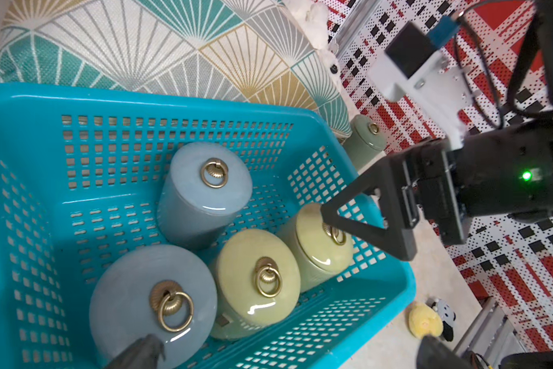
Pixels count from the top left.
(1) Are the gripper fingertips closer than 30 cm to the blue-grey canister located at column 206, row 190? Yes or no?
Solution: Yes.
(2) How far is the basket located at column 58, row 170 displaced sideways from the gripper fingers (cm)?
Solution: 19.8 cm left.
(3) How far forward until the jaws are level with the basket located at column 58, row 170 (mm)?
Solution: About 161 mm.
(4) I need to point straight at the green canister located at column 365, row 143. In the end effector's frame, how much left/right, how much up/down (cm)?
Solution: 14.7 cm right, 5.2 cm down.
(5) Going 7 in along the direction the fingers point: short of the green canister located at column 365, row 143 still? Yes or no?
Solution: Yes.
